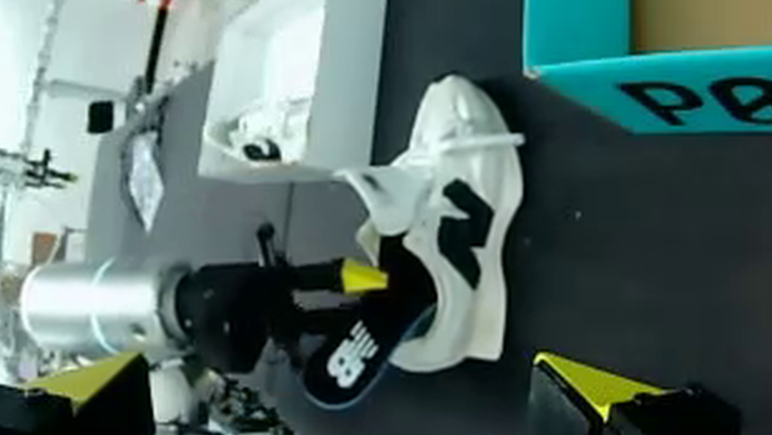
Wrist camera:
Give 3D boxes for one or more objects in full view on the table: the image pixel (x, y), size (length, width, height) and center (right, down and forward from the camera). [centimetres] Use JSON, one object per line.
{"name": "white sneaker", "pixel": [453, 194], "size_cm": [27.1, 8.7, 12.4], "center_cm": [6.1, 0.4, 48.2]}

